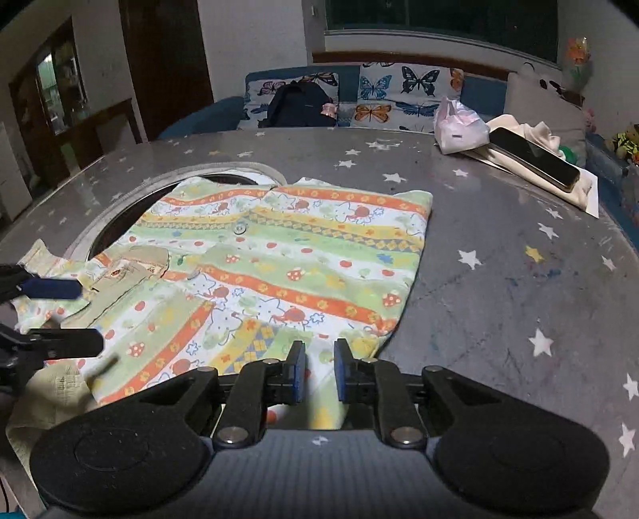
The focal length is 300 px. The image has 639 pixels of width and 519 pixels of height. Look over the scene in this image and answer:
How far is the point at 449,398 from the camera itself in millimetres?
67

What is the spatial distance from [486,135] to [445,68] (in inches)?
56.59

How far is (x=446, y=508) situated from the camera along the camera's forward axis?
34 mm

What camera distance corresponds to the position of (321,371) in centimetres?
14.9

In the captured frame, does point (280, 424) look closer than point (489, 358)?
Yes

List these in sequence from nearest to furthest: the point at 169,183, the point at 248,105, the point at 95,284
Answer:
the point at 95,284 → the point at 169,183 → the point at 248,105

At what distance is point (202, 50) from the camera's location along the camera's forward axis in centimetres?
169.6

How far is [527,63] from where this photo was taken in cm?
120.0

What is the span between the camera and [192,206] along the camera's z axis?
0.336m

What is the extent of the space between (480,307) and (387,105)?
1.644 metres

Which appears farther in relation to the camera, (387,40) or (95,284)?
(387,40)

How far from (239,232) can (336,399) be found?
19.3 centimetres

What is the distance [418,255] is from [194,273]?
0.184m

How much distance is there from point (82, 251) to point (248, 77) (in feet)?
6.256

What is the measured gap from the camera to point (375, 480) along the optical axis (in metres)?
0.044

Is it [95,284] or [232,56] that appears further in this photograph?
[232,56]

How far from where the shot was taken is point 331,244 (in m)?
0.249

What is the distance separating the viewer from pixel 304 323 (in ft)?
0.627

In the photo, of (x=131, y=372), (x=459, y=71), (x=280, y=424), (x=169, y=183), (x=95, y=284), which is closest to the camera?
(x=280, y=424)

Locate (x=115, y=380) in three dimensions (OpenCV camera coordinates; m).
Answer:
(-0.134, 0.069, 0.153)

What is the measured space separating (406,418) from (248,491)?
0.129 ft

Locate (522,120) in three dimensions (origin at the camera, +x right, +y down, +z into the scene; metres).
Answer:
(1.149, -0.880, 1.216)

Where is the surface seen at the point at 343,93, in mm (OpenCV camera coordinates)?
(150, -1126, 1576)
